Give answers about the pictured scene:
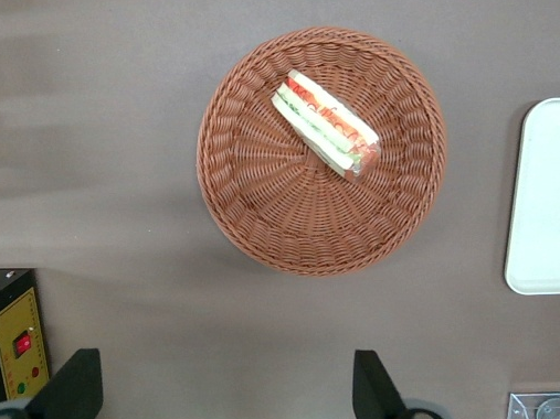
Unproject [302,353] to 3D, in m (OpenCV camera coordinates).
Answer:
(0.032, 0.213, 0.629)

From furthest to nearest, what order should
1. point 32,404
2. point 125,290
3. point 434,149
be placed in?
point 125,290
point 434,149
point 32,404

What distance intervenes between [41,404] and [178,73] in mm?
483

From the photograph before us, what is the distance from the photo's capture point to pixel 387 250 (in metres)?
0.537

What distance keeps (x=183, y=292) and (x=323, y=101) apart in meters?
0.326

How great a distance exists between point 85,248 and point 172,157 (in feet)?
0.592

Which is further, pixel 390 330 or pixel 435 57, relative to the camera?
pixel 390 330

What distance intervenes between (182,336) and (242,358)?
0.094 metres

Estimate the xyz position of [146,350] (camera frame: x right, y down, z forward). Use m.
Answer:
(-0.198, 0.209, 0.621)

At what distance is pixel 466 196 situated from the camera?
0.582 metres

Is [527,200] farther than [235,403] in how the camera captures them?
No

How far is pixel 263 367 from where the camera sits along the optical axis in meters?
0.633

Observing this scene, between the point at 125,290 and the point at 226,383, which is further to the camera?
the point at 226,383

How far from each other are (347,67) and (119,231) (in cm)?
36.5

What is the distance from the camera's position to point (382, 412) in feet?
0.372

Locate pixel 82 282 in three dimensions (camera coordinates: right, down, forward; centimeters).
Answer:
(-28.1, 10.4, 59.4)

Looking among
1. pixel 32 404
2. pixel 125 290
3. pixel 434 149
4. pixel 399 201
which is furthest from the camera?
pixel 125 290

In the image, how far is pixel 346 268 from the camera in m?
0.541

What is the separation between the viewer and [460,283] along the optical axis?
611mm

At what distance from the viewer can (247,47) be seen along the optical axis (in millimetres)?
530

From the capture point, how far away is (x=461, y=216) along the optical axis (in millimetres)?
588

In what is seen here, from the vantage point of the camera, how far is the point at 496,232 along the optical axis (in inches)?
23.40

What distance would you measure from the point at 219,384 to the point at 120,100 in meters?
0.430
